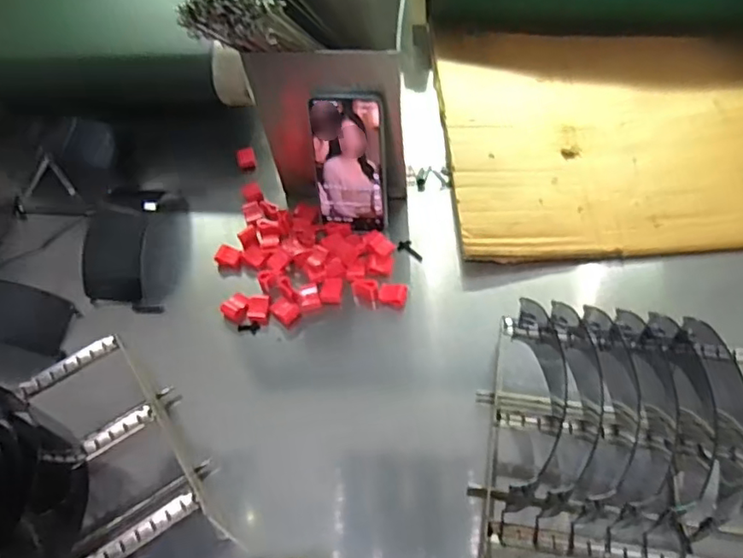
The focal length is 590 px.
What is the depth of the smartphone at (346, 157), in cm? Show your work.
Edges: (337, 99), (355, 228)
Physical size across the view ~ 13.9 cm
Size in the image = sqrt((355 - 337)**2 + (228 - 99)**2) = 130 px
Depth = focal length * physical size / size in the image = 590 * 13.9 / 130 = 63.1 cm
